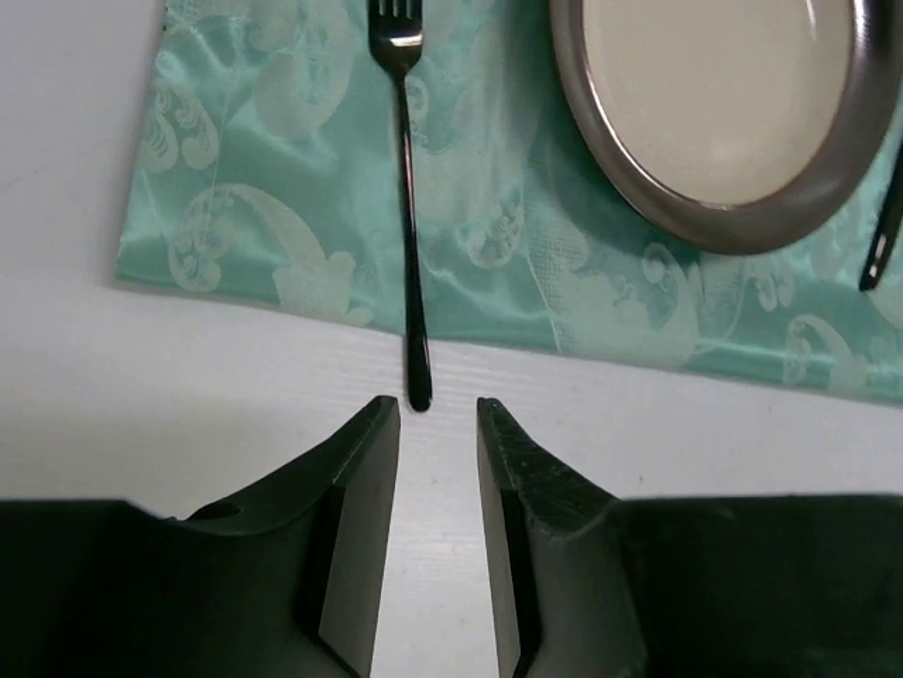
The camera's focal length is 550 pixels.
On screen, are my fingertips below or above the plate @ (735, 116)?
The fingertips appear below the plate @ (735, 116) in the picture.
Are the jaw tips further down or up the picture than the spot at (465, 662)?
In the picture, the jaw tips appear further up.
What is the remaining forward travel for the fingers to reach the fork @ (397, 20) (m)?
Something like 0.176 m.
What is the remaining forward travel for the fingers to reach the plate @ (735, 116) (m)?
Something like 0.201 m.
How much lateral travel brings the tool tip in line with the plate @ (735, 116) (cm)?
Around 15.8 cm right.
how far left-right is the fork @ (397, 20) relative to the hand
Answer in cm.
Something like 1.9 cm left.
